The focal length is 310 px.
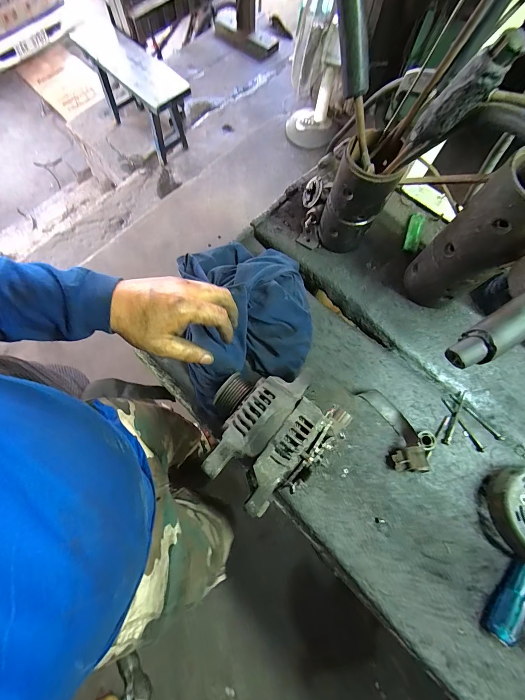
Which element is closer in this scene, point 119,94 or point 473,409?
point 473,409

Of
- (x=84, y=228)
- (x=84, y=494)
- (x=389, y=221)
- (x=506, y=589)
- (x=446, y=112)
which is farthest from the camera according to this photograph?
(x=84, y=228)

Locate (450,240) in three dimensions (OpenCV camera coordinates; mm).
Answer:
(241, -145, 409)

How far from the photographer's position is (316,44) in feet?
4.355

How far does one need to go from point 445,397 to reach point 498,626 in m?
0.264

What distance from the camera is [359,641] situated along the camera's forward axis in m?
1.137

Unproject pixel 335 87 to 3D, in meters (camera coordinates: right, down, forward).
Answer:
(0.416, -1.512, 1.700)

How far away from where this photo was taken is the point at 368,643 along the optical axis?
1.128 m

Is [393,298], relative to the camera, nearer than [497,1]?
No

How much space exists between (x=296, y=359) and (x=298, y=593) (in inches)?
45.73

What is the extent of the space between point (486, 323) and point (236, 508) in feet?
3.741

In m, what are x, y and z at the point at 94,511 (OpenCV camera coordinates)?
(-0.133, 0.125, 0.247)

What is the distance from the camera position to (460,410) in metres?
0.479

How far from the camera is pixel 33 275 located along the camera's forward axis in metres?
0.289

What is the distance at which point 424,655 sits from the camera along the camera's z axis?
1.358 ft

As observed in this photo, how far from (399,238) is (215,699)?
1473 millimetres

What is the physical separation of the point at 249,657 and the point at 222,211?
1.876m

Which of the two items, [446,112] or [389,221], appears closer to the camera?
[446,112]

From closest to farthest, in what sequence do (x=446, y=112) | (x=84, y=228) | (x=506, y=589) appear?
(x=446, y=112) → (x=506, y=589) → (x=84, y=228)

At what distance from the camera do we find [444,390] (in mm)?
492

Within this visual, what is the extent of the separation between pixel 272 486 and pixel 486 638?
1.078ft

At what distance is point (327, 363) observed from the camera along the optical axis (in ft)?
1.677

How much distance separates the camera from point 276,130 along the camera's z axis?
169.3cm
